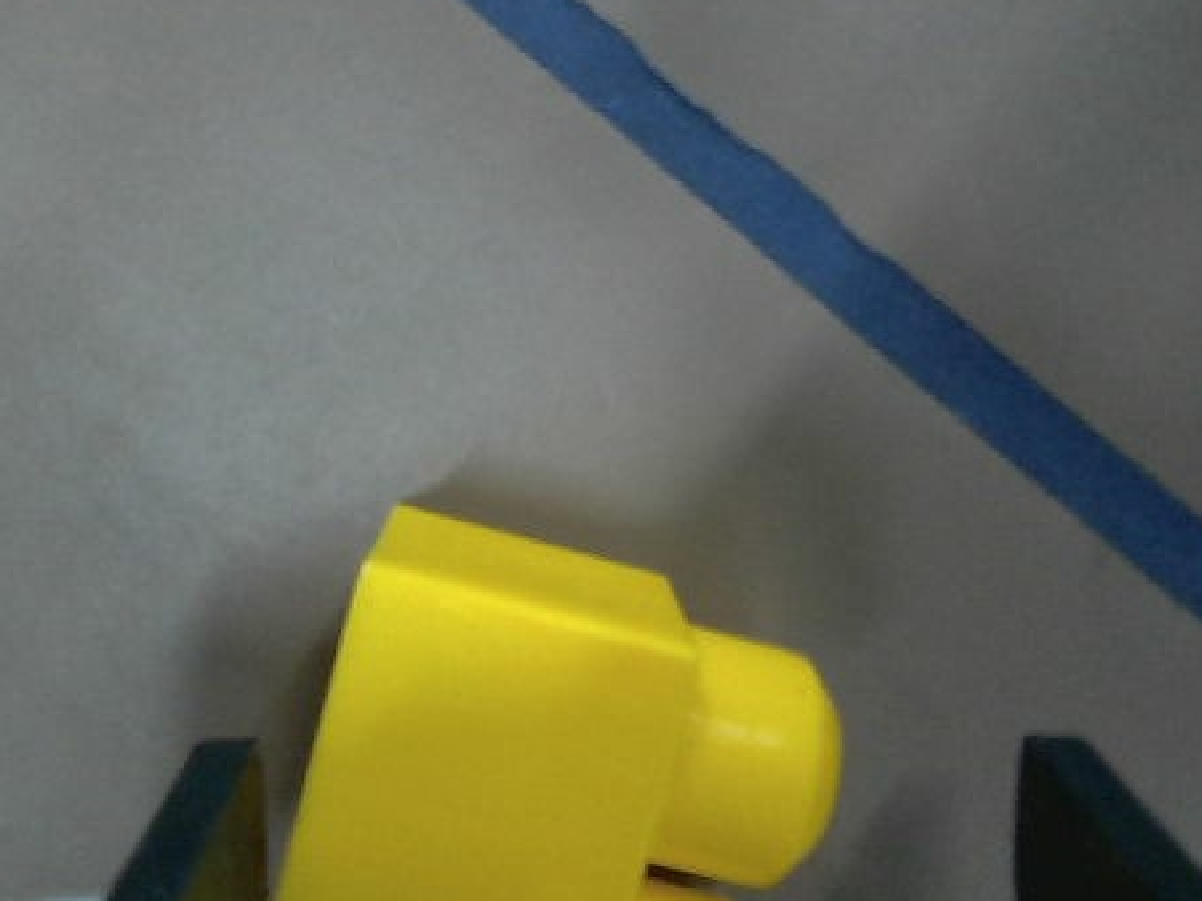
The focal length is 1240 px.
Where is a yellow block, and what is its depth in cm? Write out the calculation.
Position in the image: (537, 737)
Endpoints: (319, 722), (810, 849)
Apparent span = sqrt((810 - 319)^2 + (849 - 722)^2) = 507 px
Real span: about 5.7 cm
Distance from the camera = focal length * real span / apparent span = 1240 * 5.7 / 507 = 13.9 cm
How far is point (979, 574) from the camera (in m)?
0.162
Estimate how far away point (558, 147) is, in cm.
15.9
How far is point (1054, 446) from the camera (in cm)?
16.1
